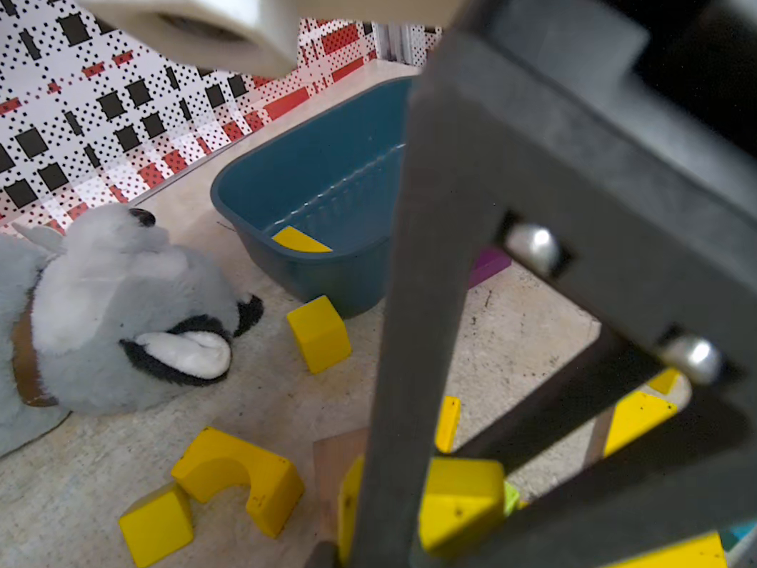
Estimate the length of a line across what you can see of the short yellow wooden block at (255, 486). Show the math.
Physical size ≈ 6.4 cm
Endpoints: (186, 451), (294, 506)
Size in the image = √((294 - 186)² + (506 - 451)²) = 121 px
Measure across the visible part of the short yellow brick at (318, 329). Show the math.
Physical size ≈ 4.1 cm
Endpoints: (306, 303), (334, 364)
Size in the image = √((334 - 306)² + (364 - 303)²) = 67 px
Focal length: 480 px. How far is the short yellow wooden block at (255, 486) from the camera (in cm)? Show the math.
Distance from the camera = focal length × physical size / size in the image = 480 × 6.4 / 121 = 25.4 cm
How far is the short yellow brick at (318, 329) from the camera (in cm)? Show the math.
Distance from the camera = focal length × physical size / size in the image = 480 × 4.1 / 67 = 29.4 cm
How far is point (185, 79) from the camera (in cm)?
54.1
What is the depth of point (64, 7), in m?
0.430
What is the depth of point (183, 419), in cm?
30.3
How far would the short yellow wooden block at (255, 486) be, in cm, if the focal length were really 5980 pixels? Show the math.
Distance from the camera = focal length × physical size / size in the image = 5980 × 6.4 / 121 = 316.3 cm
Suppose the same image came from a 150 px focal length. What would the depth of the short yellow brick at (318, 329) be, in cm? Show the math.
Distance from the camera = focal length × physical size / size in the image = 150 × 4.1 / 67 = 9.2 cm
